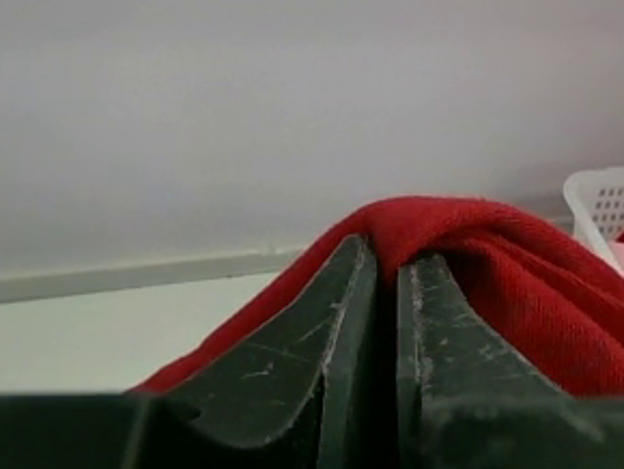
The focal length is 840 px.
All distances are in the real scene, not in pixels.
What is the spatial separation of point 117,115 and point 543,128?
1.307ft

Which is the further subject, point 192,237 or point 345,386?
point 192,237

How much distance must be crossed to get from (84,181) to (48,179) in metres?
0.03

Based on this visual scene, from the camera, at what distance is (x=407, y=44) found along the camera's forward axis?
0.68 meters

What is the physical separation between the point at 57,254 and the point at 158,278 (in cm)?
8.5

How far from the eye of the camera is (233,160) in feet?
2.37

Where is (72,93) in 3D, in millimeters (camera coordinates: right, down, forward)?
(-174, -104, 637)

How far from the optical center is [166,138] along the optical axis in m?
0.69

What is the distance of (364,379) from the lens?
10.3 centimetres

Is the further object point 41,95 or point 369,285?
point 41,95

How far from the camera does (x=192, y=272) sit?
765 mm

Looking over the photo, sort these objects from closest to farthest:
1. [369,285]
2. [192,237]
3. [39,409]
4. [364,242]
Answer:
1. [39,409]
2. [369,285]
3. [364,242]
4. [192,237]

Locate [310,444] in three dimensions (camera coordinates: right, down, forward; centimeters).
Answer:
(0.0, 1.6, 6.7)

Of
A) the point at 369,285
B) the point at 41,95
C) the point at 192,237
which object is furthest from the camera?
the point at 192,237

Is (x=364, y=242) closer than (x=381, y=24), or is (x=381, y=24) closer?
(x=364, y=242)

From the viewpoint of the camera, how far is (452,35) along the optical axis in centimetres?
69.1

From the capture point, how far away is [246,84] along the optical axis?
26.48 inches

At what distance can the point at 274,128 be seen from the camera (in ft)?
2.33

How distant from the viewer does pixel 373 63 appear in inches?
27.14

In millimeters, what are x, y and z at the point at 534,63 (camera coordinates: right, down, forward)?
(202, -155, 738)

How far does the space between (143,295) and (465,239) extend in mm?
611

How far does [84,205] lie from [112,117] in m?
0.09

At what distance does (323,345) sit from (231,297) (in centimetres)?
64.5
